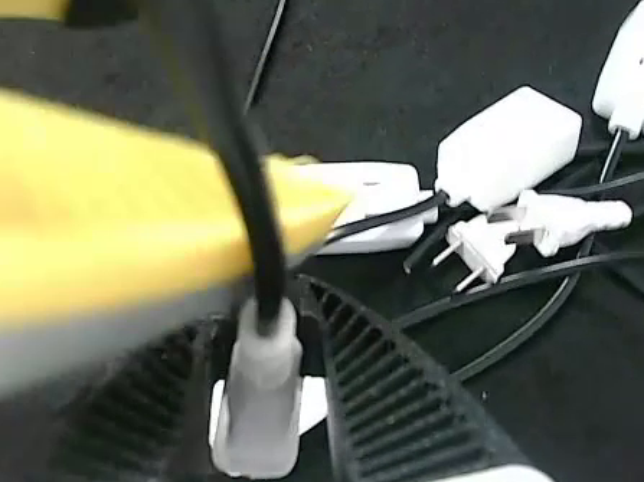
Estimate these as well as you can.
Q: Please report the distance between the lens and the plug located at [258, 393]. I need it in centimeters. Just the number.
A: 11
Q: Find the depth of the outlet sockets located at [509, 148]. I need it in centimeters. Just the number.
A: 23
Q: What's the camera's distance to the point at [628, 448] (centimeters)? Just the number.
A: 23
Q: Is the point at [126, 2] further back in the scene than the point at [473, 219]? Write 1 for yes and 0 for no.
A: 0
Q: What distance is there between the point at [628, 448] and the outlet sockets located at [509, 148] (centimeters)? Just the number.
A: 11
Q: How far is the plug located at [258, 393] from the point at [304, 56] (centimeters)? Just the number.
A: 18
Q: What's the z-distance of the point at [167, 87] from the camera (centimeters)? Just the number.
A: 26
